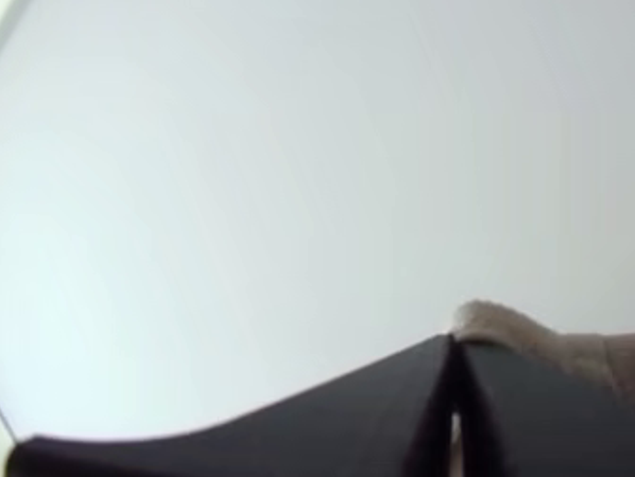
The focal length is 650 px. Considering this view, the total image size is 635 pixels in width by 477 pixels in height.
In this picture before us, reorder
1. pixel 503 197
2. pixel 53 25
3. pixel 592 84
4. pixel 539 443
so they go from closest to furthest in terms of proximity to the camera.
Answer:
pixel 539 443, pixel 592 84, pixel 503 197, pixel 53 25

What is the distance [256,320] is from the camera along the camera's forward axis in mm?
716

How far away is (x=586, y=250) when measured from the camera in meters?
0.504

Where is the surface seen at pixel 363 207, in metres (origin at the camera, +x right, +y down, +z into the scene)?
(0.043, -0.029, 0.604)

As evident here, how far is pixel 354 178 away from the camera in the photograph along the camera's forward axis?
60.0 cm

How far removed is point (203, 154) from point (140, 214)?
0.449ft

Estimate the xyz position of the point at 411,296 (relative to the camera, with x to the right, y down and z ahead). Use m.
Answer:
(0.087, 0.054, 0.604)

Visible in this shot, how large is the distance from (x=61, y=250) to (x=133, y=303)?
0.159m

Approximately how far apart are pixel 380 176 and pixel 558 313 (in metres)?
0.200

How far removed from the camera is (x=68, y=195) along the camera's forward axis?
849 millimetres

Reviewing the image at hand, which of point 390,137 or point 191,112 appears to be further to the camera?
point 191,112

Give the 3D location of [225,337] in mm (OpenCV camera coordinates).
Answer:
(-109, 115, 751)

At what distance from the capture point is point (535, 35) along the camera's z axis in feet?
1.566

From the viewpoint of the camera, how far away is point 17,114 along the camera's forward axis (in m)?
0.883

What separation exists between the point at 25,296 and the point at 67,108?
35.8 centimetres

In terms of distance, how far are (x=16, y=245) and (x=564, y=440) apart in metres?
1.054

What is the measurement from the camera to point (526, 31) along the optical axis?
0.480m

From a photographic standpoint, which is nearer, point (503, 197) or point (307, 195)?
point (503, 197)

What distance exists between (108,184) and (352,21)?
398mm

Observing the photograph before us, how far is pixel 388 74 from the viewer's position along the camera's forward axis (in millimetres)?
554

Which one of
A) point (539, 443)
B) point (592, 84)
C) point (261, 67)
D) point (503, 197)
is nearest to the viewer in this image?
point (539, 443)

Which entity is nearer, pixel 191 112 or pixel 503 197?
pixel 503 197

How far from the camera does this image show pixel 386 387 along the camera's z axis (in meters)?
0.076
